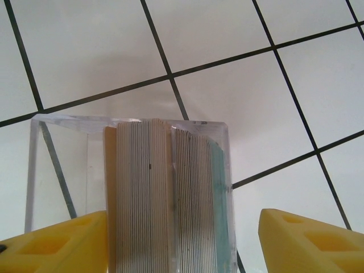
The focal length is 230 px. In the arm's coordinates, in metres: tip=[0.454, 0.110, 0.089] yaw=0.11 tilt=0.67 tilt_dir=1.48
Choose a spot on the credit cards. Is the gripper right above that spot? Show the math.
Credit cards: at (151, 193)
Going straight down, the gripper lands at: (186, 221)
Error right in the image ~ -0.015 m
Error up in the image ~ 0.012 m
Image right, in the arm's axes = (cos(yaw), sin(yaw)) = (cos(0.11), sin(0.11)) = (0.994, 0.110)
Image up, in the arm's axes = (-sin(yaw), cos(yaw)) = (-0.110, 0.994)
Move = error right * image right + error up * image up = -0.015 * (0.994, 0.110) + 0.012 * (-0.110, 0.994) = (-0.016, 0.010) m
New position = tip + move = (0.454, 0.110) + (-0.016, 0.010) = (0.438, 0.120) m
Distance to move = sqrt((-0.016)**2 + 0.010**2) = 0.019 m
Lined up (within 0.02 m)? 0.019 < 0.02, so yes
